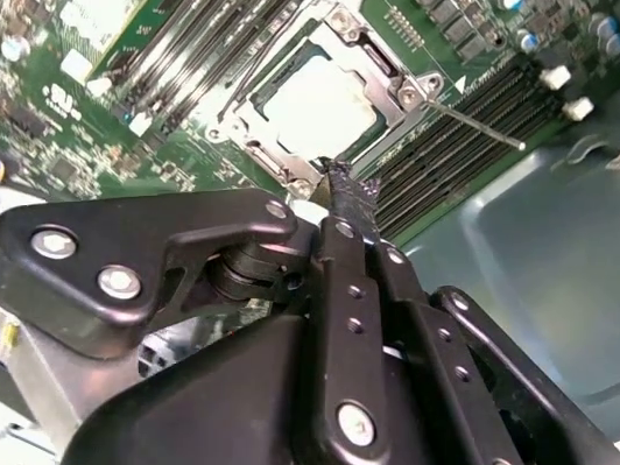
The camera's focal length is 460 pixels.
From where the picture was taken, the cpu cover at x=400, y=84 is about 21.5 cm away.
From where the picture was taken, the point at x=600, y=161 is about 20.4 cm away.
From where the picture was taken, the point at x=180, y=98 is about 21.9 cm away.
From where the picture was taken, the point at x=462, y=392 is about 7.8 cm away.
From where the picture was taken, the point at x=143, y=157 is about 24.0 cm away.
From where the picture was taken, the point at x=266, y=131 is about 22.4 cm away.
